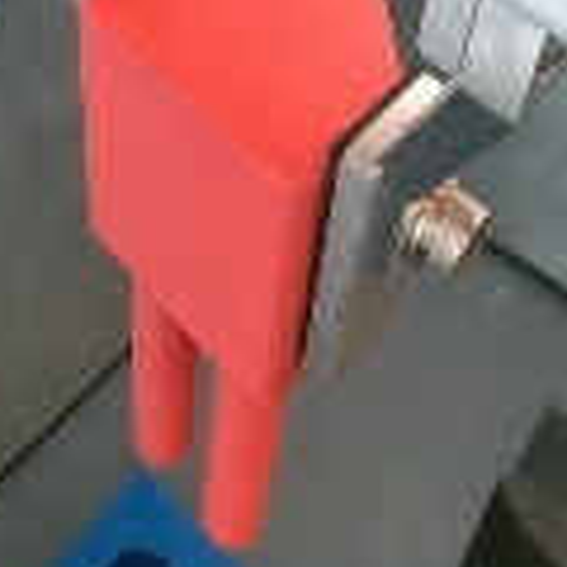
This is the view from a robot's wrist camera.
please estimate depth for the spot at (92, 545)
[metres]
0.399 metres.
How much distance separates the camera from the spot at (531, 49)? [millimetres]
97 millimetres.
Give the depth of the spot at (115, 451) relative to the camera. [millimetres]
495 millimetres.
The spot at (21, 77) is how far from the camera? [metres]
0.497 metres.
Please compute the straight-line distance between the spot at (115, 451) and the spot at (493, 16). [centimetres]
43.5 centimetres.
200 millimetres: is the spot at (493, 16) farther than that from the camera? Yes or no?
No.
